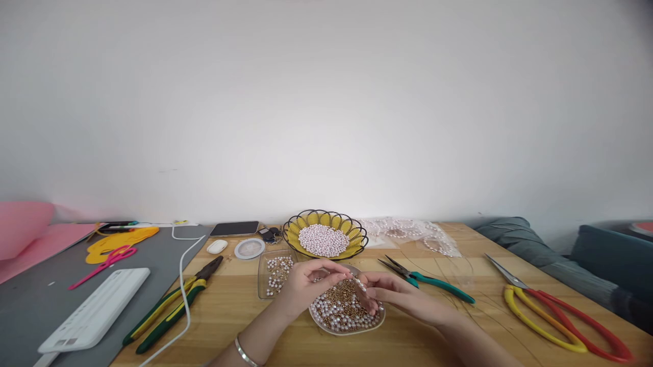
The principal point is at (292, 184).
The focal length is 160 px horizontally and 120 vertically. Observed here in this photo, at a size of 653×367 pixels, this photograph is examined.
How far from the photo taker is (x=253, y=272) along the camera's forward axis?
37.5 centimetres

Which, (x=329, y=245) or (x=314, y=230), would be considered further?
(x=314, y=230)

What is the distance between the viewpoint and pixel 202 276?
14.10 inches

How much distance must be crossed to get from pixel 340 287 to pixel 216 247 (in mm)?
329

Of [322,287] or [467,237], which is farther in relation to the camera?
[467,237]

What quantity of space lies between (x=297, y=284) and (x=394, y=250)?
314mm

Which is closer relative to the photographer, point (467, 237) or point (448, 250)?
point (448, 250)

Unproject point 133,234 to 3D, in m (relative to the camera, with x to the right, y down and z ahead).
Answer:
(-0.507, 0.213, 0.507)

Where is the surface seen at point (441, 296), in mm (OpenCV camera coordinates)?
(289, 289, 307)

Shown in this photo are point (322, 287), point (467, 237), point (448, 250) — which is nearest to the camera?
point (322, 287)

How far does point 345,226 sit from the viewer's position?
473mm

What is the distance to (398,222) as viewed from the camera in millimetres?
486

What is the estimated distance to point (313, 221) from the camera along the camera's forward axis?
1.677 feet

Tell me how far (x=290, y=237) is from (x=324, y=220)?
0.143 metres

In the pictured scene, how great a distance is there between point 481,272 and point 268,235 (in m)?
0.509

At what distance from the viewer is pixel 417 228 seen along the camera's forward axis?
0.461 meters

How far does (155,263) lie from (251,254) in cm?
23.8

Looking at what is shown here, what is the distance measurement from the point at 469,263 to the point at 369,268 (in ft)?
0.794

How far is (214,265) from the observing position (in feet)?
1.269

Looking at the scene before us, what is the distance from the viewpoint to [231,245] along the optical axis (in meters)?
0.461

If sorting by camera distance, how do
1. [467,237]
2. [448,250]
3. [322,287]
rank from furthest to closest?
[467,237]
[448,250]
[322,287]

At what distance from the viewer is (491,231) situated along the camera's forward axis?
47.2 cm

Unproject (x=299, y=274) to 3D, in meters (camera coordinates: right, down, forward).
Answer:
(0.011, 0.189, 0.252)
